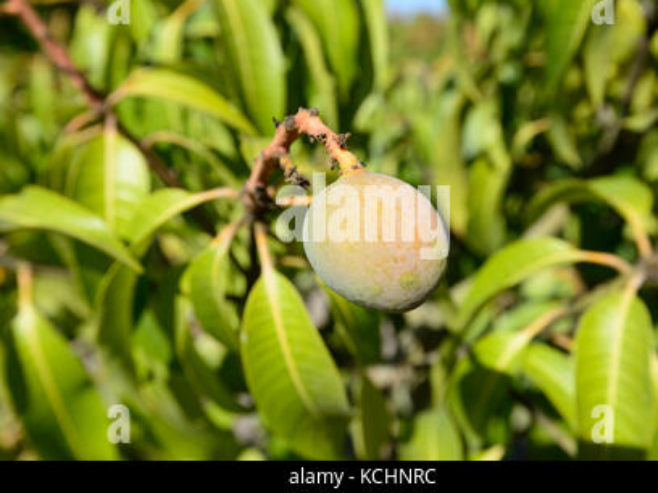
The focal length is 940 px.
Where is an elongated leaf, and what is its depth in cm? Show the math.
Pixel: (292, 371)
Opposite edges: (263, 271), (323, 458)
Apparent span = sqrt((323 - 263)^2 + (458 - 271)^2) = 196 px
Actual span: about 11.3 cm
Depth = focal length * actual span / apparent span = 940 * 11.3 / 196 = 54.2 cm
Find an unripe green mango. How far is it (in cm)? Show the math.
Pixel: (376, 240)
Opposite edges: (315, 195), (434, 287)
Apparent span = sqrt((434 - 315)^2 + (287 - 195)^2) = 150 px
Actual span: about 6.6 cm
Depth = focal length * actual span / apparent span = 940 * 6.6 / 150 = 41.4 cm
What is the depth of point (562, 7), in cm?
56.2
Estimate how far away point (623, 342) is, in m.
0.552
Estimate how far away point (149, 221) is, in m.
0.536
